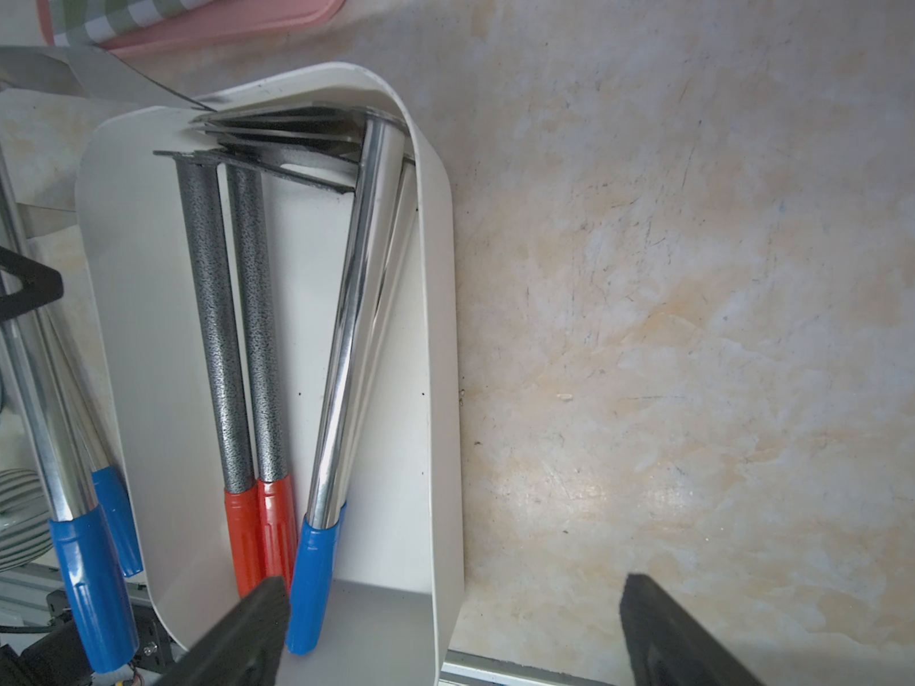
Q: How far away does the pink tray seen at x=225, y=30 sit from the point where this was shot?
A: 0.289m
Q: What lateral and vertical jog brings the TCP onto the line toward the pink tray seen at x=225, y=30?
A: left by 0.179m, then up by 0.167m
